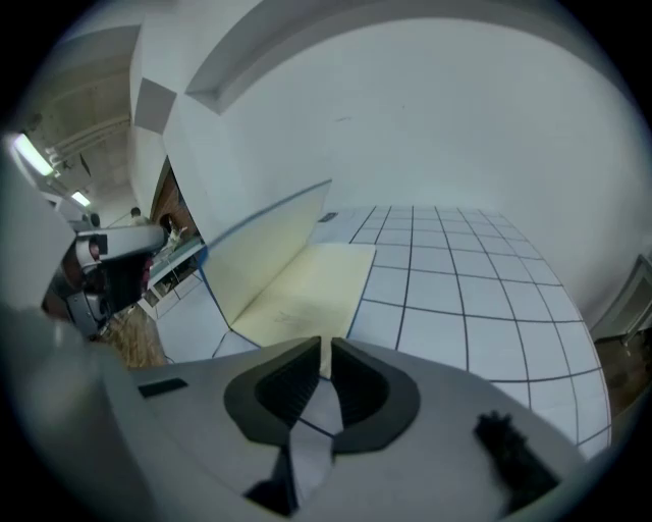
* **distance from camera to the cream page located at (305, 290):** 20.9 centimeters
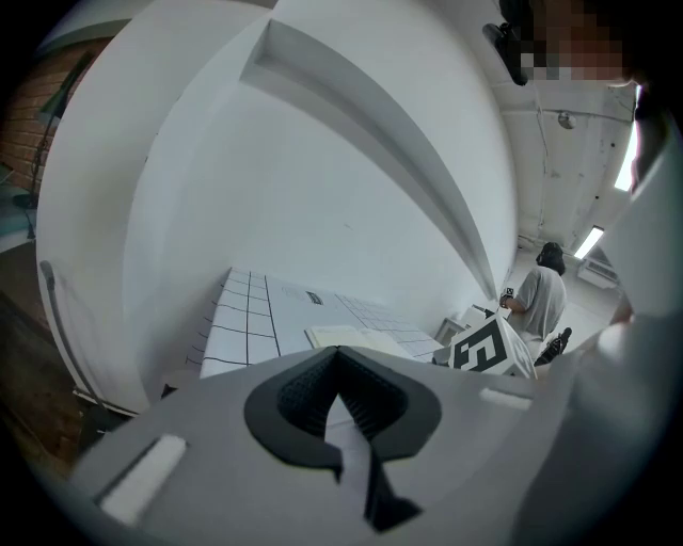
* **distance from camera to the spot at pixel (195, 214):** 36.3 centimeters
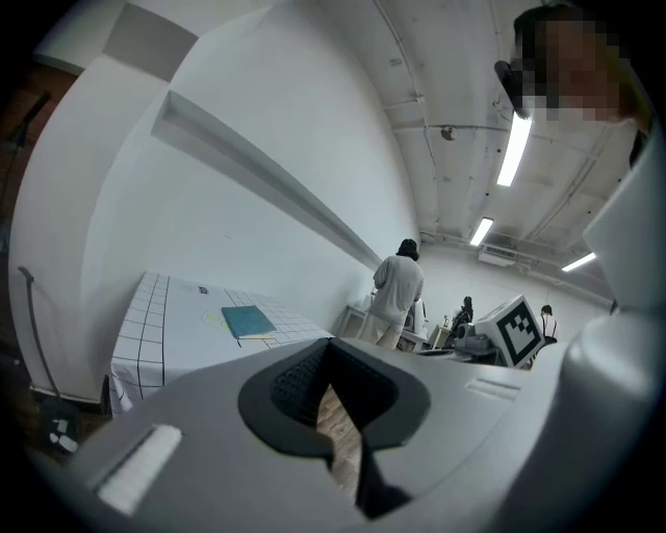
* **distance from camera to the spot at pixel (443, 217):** 319.8 centimeters
